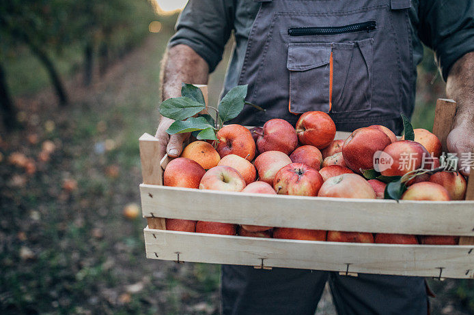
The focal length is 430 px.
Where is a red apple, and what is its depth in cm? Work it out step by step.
Position in the image: (347, 187)
Endpoints: (322, 186), (373, 189)
Apparent size = √((373 - 322)² + (189 - 186)²) = 51 px
Actual size ≈ 7.7 cm
Depth = focal length × actual size / apparent size = 430 × 7.7 / 51 = 64.9 cm
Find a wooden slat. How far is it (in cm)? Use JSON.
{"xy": [317, 211], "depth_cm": 60.7}
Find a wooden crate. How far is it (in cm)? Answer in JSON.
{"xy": [317, 219], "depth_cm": 61.0}
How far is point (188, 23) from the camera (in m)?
0.910
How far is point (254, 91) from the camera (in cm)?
85.3
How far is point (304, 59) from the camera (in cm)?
81.1
